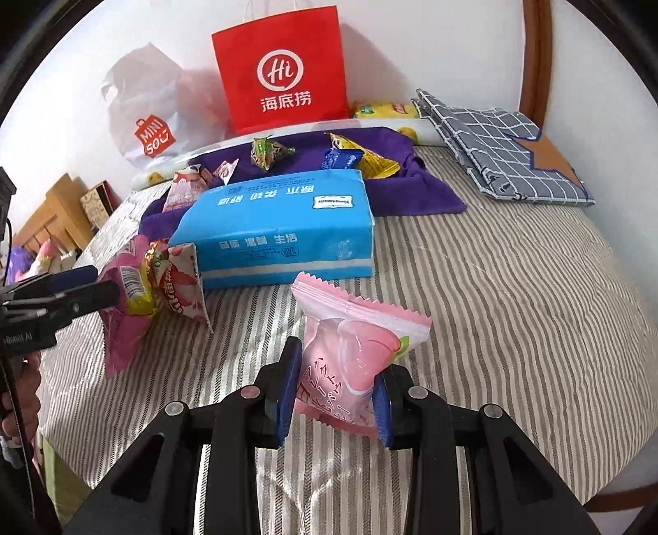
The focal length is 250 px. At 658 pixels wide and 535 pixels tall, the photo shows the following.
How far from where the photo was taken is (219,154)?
0.371m

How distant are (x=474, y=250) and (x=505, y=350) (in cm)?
10.0

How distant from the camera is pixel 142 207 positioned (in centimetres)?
35.8

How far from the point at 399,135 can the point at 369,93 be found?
0.215 metres

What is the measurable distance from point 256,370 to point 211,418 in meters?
0.090

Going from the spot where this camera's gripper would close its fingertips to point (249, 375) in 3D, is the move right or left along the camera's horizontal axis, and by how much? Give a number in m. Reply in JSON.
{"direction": "left", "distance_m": 0.056}

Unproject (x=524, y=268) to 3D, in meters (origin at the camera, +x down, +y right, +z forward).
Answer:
(-0.012, 0.178, 0.189)

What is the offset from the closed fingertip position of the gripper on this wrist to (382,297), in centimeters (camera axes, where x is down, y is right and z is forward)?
(-2.4, 3.4, 5.3)

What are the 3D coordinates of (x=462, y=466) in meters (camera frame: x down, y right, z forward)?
(0.105, 0.072, 0.101)

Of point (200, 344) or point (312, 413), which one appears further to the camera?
point (200, 344)

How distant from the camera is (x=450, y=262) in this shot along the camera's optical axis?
19.9 cm

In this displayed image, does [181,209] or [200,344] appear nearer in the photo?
[200,344]

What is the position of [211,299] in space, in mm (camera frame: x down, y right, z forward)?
(16, -103, 194)

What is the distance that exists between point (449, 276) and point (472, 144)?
223 millimetres

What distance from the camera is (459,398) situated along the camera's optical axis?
0.128 metres

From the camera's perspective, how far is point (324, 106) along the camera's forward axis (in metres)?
0.379

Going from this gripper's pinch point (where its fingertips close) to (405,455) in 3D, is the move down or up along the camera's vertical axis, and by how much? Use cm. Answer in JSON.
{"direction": "down", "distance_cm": 6.0}

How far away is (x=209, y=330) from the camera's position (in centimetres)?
17.5

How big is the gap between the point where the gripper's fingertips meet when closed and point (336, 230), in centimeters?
7.3

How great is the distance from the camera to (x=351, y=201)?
0.167 metres

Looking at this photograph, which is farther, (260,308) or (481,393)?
(260,308)

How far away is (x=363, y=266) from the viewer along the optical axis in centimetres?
18.3

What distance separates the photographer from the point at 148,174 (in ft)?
1.282

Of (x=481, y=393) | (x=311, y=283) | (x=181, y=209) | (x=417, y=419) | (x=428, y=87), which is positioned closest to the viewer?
(x=417, y=419)

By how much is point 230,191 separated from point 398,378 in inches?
7.51

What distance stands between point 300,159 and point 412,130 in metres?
0.198

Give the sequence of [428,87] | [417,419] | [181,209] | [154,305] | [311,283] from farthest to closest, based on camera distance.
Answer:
[428,87], [181,209], [154,305], [311,283], [417,419]
